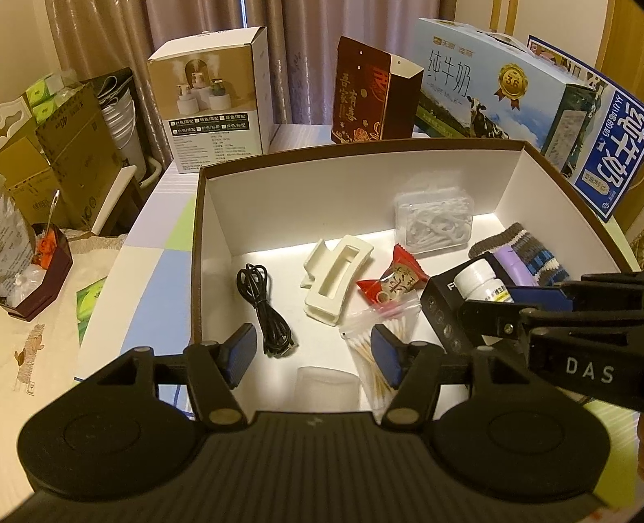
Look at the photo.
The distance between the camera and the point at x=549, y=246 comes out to 26.9 cm.
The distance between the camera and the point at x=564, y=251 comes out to 24.7 cm.
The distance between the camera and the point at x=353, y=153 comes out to 24.6 cm.
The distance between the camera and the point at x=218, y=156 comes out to 38.2 cm.
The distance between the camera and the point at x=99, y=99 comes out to 82.4 cm.
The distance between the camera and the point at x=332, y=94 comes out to 118.7 cm.
